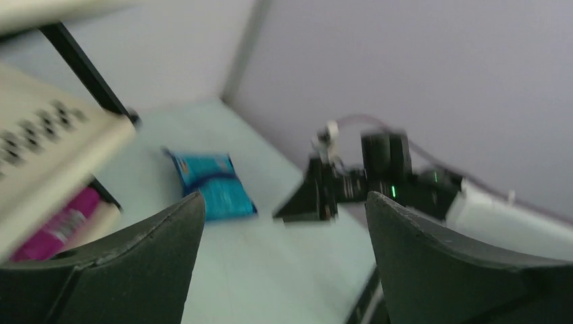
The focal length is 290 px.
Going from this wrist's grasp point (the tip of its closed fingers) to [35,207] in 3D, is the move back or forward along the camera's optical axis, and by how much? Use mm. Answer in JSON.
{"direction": "forward", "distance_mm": 129}

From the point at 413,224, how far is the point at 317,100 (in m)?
0.766

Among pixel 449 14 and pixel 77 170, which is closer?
pixel 77 170

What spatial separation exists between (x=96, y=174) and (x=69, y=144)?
0.917 ft

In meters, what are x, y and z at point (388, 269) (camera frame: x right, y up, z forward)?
(0.040, -0.042, 0.114)

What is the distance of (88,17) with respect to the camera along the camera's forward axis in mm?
515

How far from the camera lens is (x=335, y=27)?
73.9cm

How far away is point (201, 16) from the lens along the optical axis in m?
0.706

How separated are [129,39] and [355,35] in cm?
51.6

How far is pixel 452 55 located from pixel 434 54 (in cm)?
3.5

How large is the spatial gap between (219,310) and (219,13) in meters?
0.689

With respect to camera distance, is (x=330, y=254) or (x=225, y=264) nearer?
(x=225, y=264)

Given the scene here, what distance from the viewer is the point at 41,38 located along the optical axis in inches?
19.07

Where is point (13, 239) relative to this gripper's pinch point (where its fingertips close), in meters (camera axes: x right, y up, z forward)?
(-0.246, -0.052, 0.111)

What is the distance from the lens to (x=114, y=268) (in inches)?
2.79

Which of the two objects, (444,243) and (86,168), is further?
(86,168)

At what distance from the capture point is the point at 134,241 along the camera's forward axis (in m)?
0.084

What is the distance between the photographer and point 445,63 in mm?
636

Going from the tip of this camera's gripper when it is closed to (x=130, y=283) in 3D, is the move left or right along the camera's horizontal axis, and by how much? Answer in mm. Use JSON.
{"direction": "left", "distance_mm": 41}

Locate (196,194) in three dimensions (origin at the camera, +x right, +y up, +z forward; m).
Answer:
(-0.044, -0.015, 0.140)

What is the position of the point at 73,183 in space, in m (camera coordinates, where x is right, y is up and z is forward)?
(-0.239, -0.022, 0.321)

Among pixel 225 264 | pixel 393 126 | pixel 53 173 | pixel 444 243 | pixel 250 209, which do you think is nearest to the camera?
pixel 444 243

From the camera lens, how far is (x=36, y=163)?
0.305 metres

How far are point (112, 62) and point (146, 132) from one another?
0.586 feet

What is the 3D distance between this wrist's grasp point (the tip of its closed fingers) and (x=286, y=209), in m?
0.339

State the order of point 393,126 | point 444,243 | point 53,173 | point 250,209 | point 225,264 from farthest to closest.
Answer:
point 393,126
point 250,209
point 225,264
point 53,173
point 444,243

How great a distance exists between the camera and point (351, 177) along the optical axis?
47.6cm
